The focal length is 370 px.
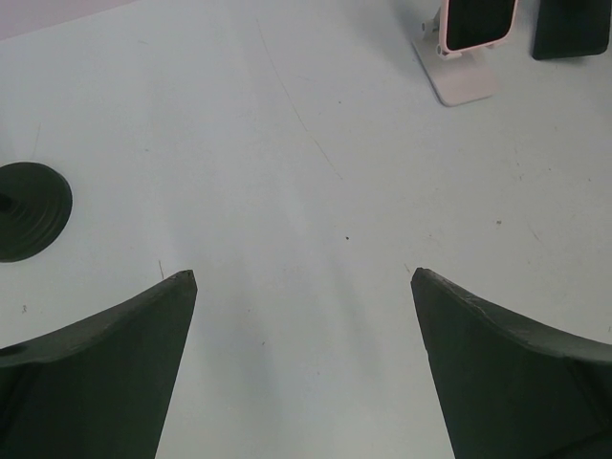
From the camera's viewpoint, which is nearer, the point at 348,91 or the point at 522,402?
the point at 522,402

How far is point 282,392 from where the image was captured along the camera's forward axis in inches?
12.72

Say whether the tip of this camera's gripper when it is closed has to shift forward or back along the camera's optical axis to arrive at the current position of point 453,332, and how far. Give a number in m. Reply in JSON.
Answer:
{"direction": "back", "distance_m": 0.038}

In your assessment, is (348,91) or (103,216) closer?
(103,216)

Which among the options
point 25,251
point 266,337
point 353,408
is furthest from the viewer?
point 25,251

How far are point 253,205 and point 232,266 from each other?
0.221 feet

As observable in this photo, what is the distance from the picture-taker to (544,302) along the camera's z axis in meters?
0.337

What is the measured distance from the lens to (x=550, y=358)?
0.226 feet

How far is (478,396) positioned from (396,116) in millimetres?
366

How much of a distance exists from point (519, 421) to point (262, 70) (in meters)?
0.450

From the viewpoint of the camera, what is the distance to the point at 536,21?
0.451 metres

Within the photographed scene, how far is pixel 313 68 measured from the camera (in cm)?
44.5

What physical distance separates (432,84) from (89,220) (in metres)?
0.405

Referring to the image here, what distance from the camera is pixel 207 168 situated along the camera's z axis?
40.5cm

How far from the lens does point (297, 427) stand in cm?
31.3

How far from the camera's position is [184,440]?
0.314m

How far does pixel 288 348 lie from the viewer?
13.21 inches

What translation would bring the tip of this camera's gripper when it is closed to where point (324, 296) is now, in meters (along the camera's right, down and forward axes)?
(0.016, 0.043, 0.201)

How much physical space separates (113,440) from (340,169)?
1.106 ft

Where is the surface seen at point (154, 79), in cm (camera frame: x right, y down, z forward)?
(-18.9, -18.6, 45.2)

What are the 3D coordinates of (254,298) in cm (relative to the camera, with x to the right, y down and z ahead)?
(-5.1, 6.3, 35.3)

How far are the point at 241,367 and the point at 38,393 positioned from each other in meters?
0.282

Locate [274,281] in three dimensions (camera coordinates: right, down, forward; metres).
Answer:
(-0.033, 0.047, 0.358)

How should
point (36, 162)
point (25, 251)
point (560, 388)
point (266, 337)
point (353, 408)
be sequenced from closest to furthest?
point (560, 388) < point (353, 408) < point (266, 337) < point (25, 251) < point (36, 162)

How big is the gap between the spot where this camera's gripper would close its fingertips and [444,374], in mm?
61

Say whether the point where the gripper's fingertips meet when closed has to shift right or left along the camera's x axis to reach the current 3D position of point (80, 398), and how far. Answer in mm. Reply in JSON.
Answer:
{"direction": "left", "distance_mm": 46}

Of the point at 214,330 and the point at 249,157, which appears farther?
the point at 249,157
